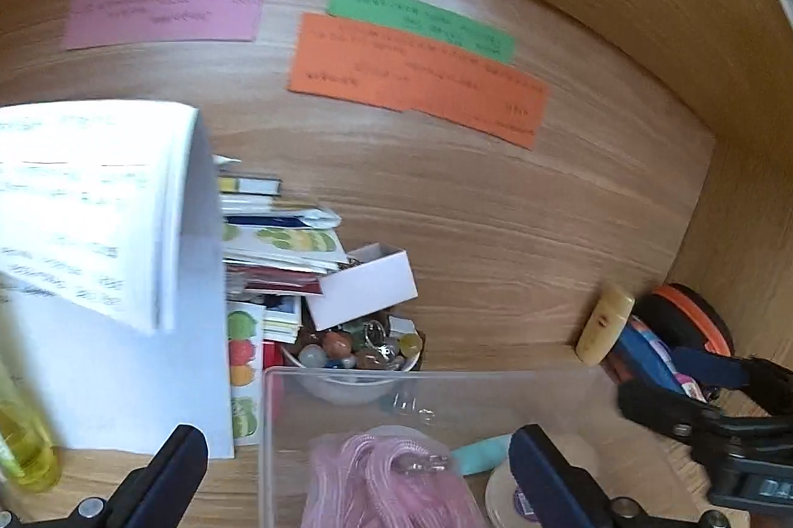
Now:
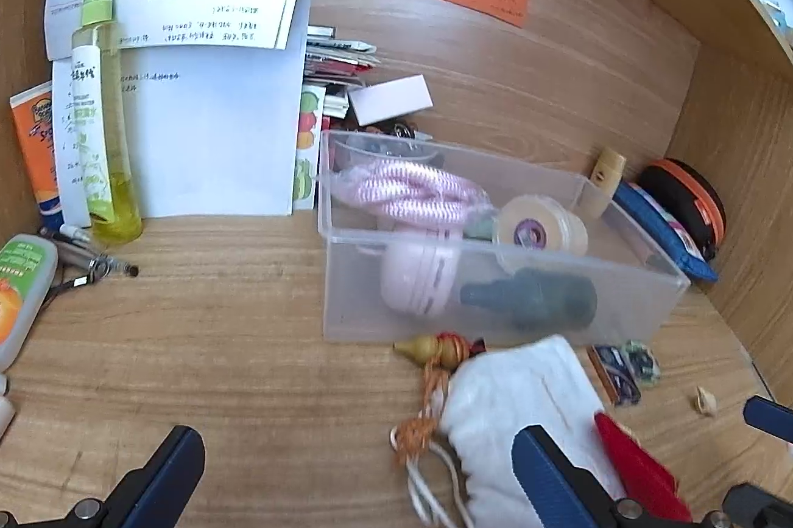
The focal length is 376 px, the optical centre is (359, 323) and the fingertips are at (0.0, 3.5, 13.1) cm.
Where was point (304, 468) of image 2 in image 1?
out of view
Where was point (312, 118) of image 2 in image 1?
[248, 347]
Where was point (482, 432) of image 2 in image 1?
out of view
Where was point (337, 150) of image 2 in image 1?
[285, 395]
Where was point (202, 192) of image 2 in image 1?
[122, 429]
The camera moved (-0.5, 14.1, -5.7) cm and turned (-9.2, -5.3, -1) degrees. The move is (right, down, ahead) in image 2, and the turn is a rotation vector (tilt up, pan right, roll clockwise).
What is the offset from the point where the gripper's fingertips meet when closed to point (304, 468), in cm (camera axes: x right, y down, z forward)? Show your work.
Match in image 1: out of view, so can't triangulate
Depth ≈ 15.5 cm
Right of the camera ≈ -2.4 cm
Down from the camera ≈ 6.4 cm
Offset = (right, down, depth) − fingertips = (-2.4, 6.4, 15.5) − (0.0, 3.5, 13.1) = (-2.4, 2.9, 2.4) cm
Between the fingers? no
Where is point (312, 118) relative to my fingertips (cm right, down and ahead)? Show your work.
Match in image 1: (248, 347)
Lens distortion: too large to triangulate
Depth ≈ 26.2 cm
Right of the camera ≈ -3.7 cm
Down from the camera ≈ -16.2 cm
Offset = (right, down, depth) − fingertips = (-3.7, -16.2, 26.2) − (0.0, 3.5, 13.1) = (-3.7, -19.7, 13.1) cm
Between the fingers? no
